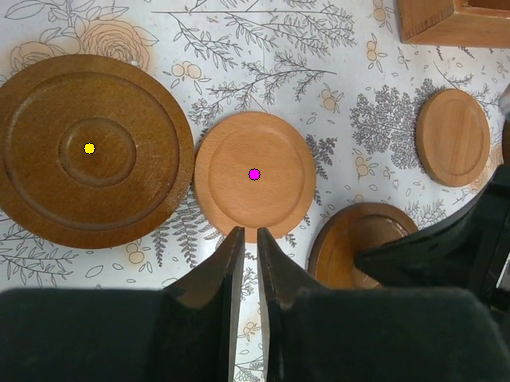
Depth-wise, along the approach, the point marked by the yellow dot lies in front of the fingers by 5.1 centimetres.
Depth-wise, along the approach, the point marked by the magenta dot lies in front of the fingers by 6.5 centimetres.
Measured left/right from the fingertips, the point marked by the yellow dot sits 9.1 centimetres to the left.
